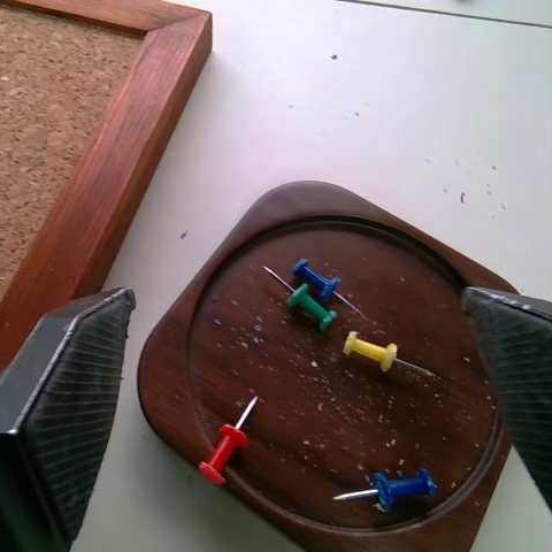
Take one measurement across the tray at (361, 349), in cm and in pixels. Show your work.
Actual span ≈ 9.5 cm
Opposite edges: (265, 518), (427, 235)
Apparent span = √((427 − 265)² + (518 − 235)²) = 326 px
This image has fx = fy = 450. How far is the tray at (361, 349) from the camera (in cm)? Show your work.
Depth = focal length × actual span / apparent span = 450 × 9.5 / 326 = 13.1 cm
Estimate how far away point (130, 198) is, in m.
0.142
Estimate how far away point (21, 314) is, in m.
0.120
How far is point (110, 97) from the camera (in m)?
0.155
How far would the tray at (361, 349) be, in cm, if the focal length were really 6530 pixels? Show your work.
Depth = focal length × actual span / apparent span = 6530 × 9.5 / 326 = 190.3 cm
